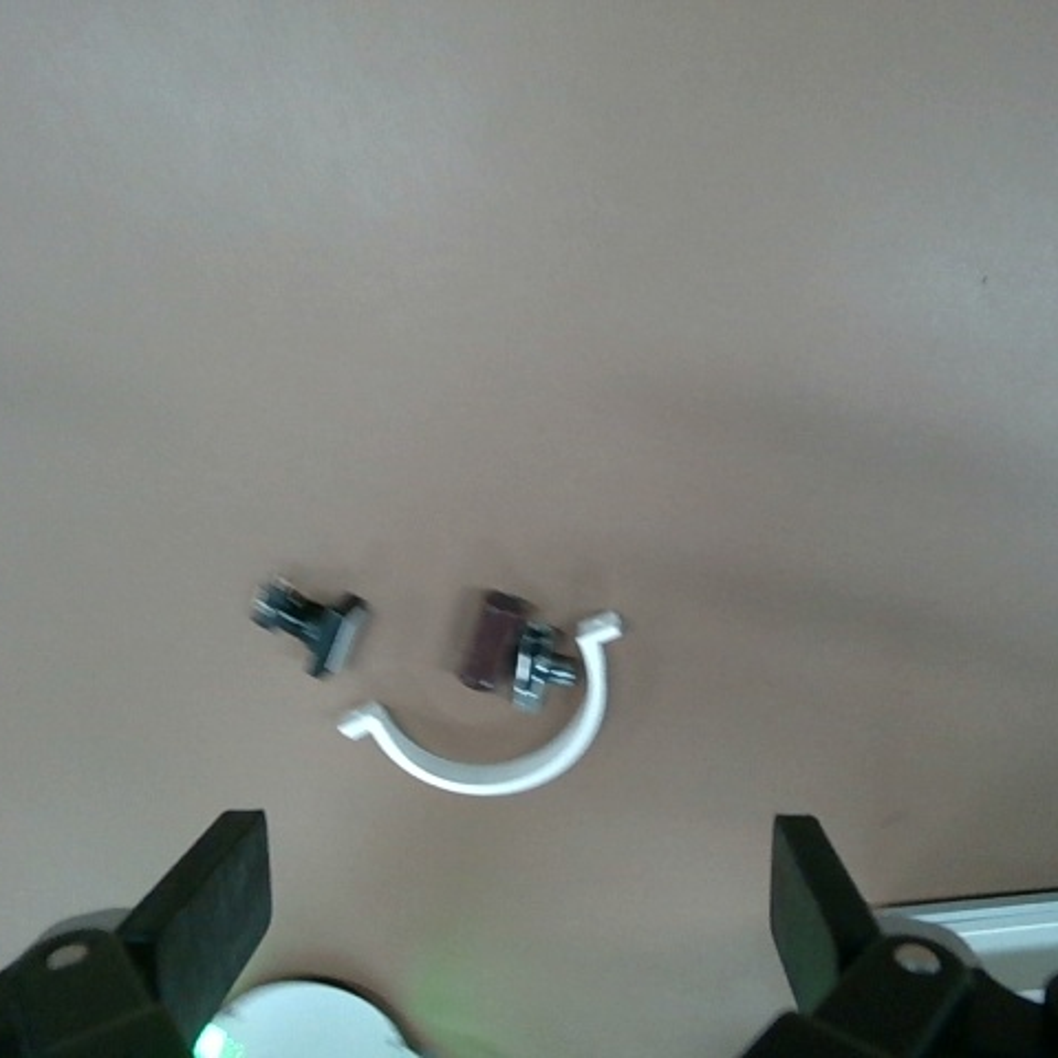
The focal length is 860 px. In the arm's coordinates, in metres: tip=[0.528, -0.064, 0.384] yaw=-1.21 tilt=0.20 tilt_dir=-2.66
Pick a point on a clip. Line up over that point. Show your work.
Clip: at (503, 779)
Going straight down, the gripper lands at: (540, 464)
Gap right in the image ≈ -0.033 m
Gap up in the image ≈ -0.221 m
Image right, in the arm's axes = (cos(yaw), sin(yaw)) = (cos(-1.21), sin(-1.21)) = (0.353, -0.936)
Image up, in the arm's axes = (-sin(yaw), cos(yaw)) = (0.936, 0.353)
Move = gap right × image right + gap up × image up = -0.033 × (0.353, -0.936) + (-0.221) × (0.936, 0.353) = (-0.219, -0.047) m
New position = tip + move = (0.528, -0.064) + (-0.219, -0.047) = (0.309, -0.111) m
Length of the move = √((-0.219)² + (-0.047)²) = 0.224 m
Already lined up (within 0.02 m)? 0.224 ≥ 0.02, so no
